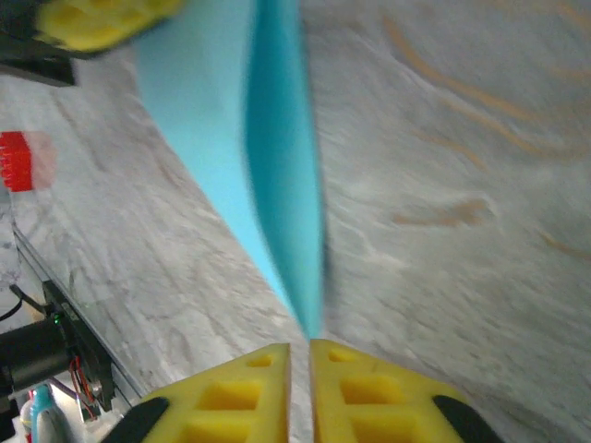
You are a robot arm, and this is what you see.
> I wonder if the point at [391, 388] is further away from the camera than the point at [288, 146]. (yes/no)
no
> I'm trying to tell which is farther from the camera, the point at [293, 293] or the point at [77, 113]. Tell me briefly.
Farther: the point at [77, 113]
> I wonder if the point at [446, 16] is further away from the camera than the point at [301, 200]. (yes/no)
no
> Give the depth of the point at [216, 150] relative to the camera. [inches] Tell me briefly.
I'd say 5.6 in.
